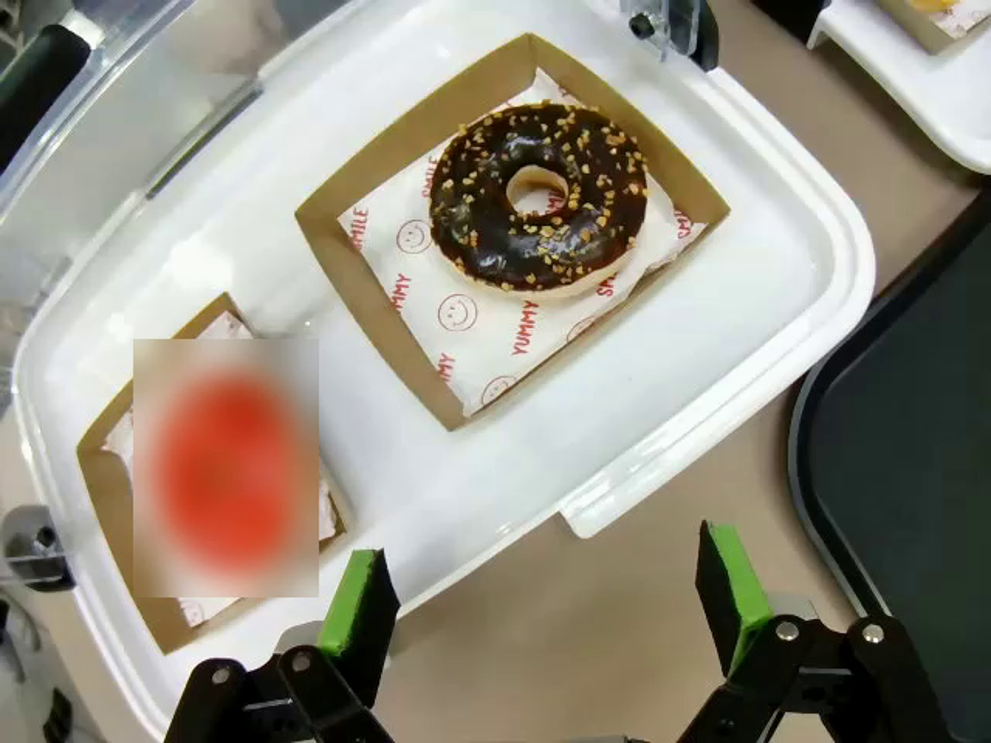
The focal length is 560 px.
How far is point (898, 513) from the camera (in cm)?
20.0
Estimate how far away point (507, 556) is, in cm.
23.6
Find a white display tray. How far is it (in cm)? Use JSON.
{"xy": [621, 414], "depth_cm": 22.7}
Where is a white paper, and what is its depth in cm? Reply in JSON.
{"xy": [483, 336], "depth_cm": 24.2}
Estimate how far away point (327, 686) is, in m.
0.09
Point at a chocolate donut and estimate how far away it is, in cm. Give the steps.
Position in the image: (565, 147)
Endpoints: (432, 185), (644, 212)
Size in pixels = sqrt((644 - 432)**2 + (212 - 185)**2) = 214 px
True size ~ 8.7 cm
Depth = focal length * true size / size in pixels = 560 * 8.7 / 214 = 22.8 cm
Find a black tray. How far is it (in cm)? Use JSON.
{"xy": [889, 440], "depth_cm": 20.6}
